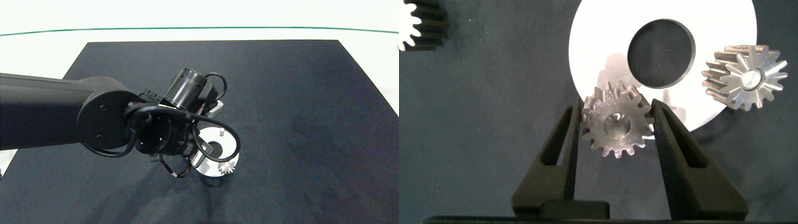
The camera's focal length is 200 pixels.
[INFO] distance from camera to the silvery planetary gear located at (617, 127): 12cm
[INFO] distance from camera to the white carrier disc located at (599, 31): 15cm
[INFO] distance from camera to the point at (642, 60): 16cm
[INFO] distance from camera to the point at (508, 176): 19cm
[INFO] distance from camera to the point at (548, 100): 17cm
